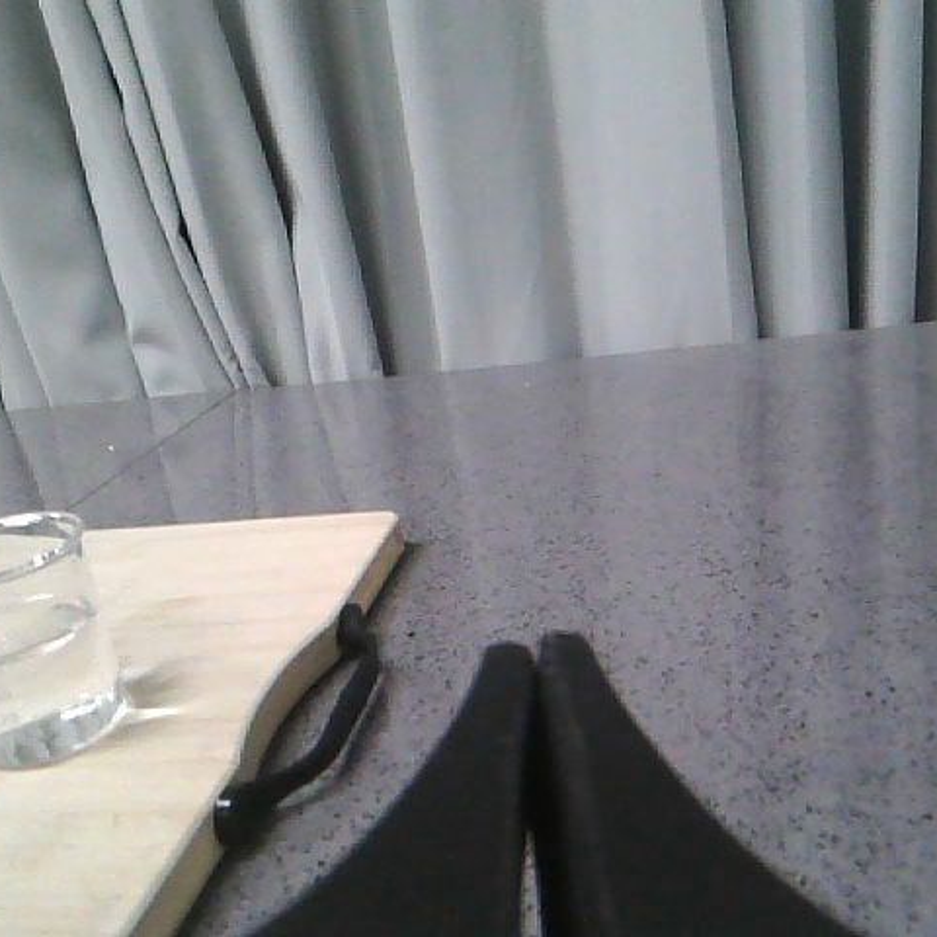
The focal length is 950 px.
Left or right: which way must the jaws travel to line up with the black strap handle at (248, 801)?
Left.
What up/down adjustment of the end effector, in its own frame, centers it on the black strap handle at (248, 801)?
Down: 108 millimeters.
Depth of the black strap handle at (248, 801) from the viewer?
257 millimeters.
